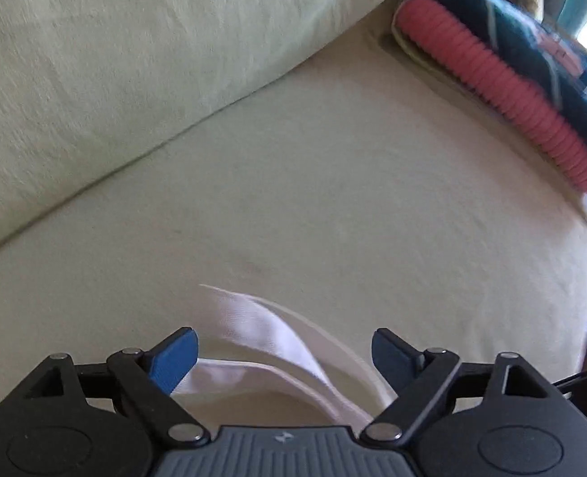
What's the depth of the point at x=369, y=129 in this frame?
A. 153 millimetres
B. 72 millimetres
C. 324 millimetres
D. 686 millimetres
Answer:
C.
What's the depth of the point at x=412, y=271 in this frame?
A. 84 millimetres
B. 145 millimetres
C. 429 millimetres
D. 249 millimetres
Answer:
D.
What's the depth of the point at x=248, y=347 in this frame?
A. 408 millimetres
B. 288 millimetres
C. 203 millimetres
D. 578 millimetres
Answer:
C.
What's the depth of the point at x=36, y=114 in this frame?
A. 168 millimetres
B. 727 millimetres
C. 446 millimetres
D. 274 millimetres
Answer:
A.
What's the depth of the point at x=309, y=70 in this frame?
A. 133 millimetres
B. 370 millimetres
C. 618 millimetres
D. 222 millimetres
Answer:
B.
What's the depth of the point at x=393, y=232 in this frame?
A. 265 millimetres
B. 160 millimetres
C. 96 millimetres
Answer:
A.
